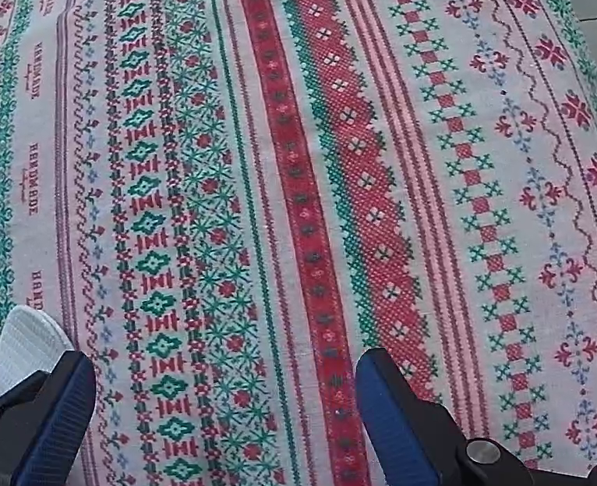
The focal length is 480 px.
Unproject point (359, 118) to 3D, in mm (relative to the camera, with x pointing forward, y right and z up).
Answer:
(196, 26, 51)

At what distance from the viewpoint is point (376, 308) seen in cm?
18.0

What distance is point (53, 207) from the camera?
220 millimetres

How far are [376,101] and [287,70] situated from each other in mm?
44

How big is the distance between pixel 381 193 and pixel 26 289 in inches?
6.94

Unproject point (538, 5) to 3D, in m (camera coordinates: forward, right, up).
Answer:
(0.189, 0.118, 0.110)

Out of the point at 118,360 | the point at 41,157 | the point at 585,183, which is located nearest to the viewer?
the point at 585,183

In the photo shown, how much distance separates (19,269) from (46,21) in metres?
0.161

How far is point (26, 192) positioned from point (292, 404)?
0.175m

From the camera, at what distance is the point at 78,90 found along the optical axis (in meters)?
0.232

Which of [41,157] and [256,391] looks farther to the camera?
[41,157]

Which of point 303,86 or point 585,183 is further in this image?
point 303,86

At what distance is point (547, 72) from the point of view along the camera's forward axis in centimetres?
17.8

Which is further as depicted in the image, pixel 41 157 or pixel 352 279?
pixel 41 157

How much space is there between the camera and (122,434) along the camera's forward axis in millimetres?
189

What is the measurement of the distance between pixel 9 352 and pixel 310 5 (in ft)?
0.738

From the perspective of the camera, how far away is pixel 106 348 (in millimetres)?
199

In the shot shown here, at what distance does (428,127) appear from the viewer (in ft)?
0.614

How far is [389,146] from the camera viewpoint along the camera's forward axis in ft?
0.623

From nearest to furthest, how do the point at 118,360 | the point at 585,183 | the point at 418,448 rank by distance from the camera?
the point at 418,448 < the point at 585,183 < the point at 118,360

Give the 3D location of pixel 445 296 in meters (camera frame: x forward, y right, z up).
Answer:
(0.175, 0.056, -0.020)

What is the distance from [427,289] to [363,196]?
0.044 m

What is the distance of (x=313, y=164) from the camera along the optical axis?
0.195 meters
